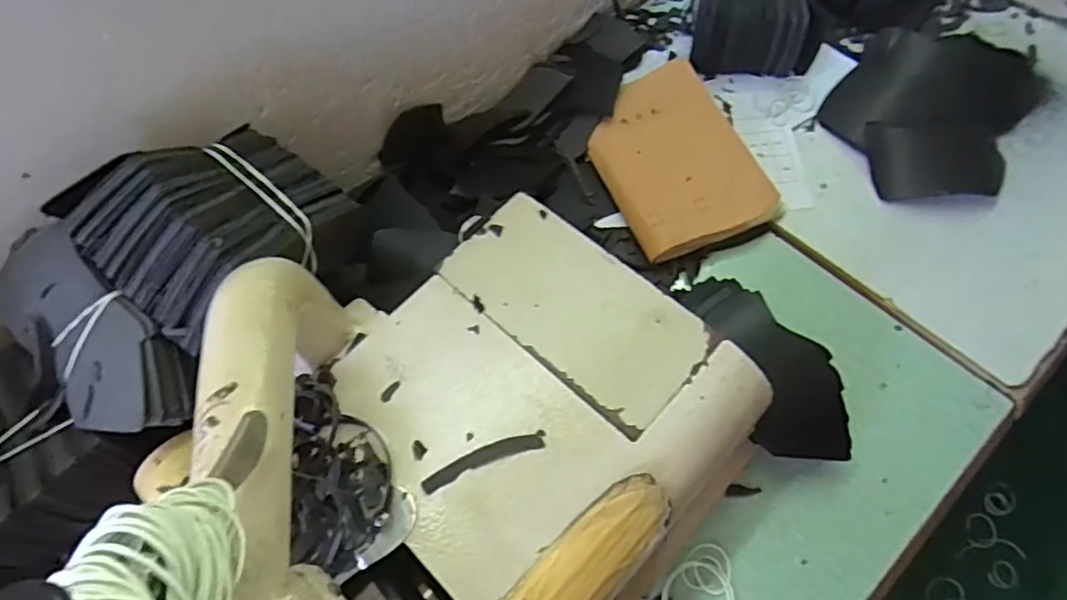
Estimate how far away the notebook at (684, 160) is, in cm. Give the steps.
Edges: (632, 81), (722, 241)
Physical size: about 18.1 cm
Apparent size = sqrt((722 - 632)^2 + (241 - 81)^2) = 184 px
Focal length: about 630 px
Distance = focal length * physical size / apparent size = 630 * 18.1 / 184 = 62.0 cm
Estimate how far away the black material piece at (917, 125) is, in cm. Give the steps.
Edges: (821, 104), (1039, 104)
Physical size: about 22.3 cm
Apparent size = 1039 - 821 = 218 px
Distance = focal length * physical size / apparent size = 630 * 22.3 / 218 = 64.4 cm
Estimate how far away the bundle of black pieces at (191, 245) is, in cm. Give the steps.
Edges: (110, 288), (306, 162)
Physical size: about 14.9 cm
Apparent size = sqrt((306 - 110)^2 + (288 - 162)^2) = 233 px
Distance = focal length * physical size / apparent size = 630 * 14.9 / 233 = 40.3 cm
